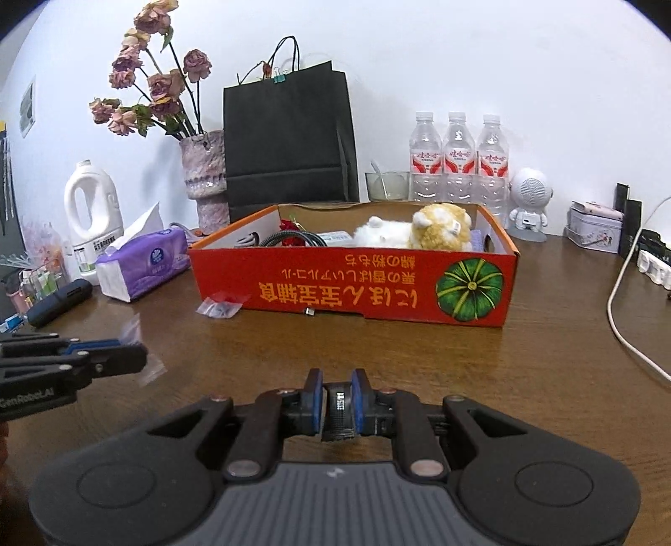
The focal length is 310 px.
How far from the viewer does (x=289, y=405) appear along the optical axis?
9.5cm

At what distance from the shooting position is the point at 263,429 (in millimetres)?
72

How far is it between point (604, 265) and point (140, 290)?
2.356ft

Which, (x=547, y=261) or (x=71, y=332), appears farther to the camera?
(x=547, y=261)

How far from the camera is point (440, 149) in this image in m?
0.498

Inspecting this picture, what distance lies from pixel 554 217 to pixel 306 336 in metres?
0.565

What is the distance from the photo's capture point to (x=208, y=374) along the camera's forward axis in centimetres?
23.4

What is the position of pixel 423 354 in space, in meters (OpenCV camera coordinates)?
(0.068, 0.041, 0.237)

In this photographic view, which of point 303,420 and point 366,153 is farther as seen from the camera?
point 366,153

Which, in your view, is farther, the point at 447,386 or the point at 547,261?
the point at 547,261

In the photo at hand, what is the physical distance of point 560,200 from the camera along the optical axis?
19.19 inches

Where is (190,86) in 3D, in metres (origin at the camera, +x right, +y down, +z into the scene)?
(-0.332, -0.491, 0.524)

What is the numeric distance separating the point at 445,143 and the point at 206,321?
1.628 ft

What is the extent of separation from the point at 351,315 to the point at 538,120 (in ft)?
1.761

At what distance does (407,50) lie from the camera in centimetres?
45.1

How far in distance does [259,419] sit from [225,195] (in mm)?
674

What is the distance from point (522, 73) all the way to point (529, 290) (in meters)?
0.447

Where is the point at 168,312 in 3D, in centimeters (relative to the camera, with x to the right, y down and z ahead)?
(-20.4, 1.2, 33.9)

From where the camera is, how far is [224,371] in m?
0.238

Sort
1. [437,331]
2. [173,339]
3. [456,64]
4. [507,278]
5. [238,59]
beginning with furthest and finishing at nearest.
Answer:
[238,59] > [456,64] > [173,339] > [437,331] > [507,278]

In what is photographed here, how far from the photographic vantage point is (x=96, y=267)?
0.377m

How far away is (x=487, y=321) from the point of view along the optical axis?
0.834ft

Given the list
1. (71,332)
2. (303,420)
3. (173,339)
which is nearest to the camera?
(303,420)
